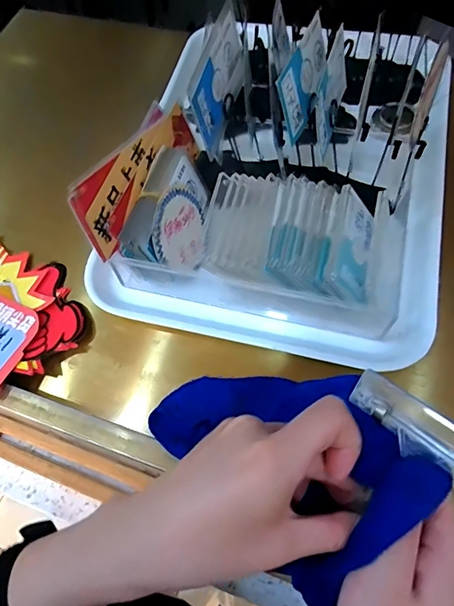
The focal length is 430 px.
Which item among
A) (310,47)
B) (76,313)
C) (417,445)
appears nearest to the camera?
(417,445)

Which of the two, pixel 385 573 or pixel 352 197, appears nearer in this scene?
pixel 385 573

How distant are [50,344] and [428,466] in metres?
0.296

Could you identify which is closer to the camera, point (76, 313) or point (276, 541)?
point (276, 541)

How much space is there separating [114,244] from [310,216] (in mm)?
157

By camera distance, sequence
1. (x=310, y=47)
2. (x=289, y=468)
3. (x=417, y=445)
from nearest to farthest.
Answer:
(x=289, y=468), (x=417, y=445), (x=310, y=47)

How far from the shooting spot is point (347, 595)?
201 mm

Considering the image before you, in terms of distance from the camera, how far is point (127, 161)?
36.2 cm

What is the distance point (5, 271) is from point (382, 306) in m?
0.342

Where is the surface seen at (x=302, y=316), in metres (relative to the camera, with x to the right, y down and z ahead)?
(0.064, 0.011, 0.374)

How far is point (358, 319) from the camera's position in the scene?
1.171 ft

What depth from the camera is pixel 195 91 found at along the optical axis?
30.9cm

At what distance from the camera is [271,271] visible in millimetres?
330

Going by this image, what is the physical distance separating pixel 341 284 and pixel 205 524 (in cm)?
19.8

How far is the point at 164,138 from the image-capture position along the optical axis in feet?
1.326

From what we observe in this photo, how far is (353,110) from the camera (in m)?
0.494

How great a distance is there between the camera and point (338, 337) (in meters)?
0.377

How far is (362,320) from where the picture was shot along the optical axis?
1.165ft

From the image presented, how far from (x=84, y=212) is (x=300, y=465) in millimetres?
235

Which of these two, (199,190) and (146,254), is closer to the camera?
(146,254)

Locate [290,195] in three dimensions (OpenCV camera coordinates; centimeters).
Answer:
(5.2, -8.7, 35.8)

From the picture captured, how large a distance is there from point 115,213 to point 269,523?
0.258m

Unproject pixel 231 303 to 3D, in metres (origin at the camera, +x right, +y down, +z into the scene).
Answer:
(0.004, 0.000, 0.388)
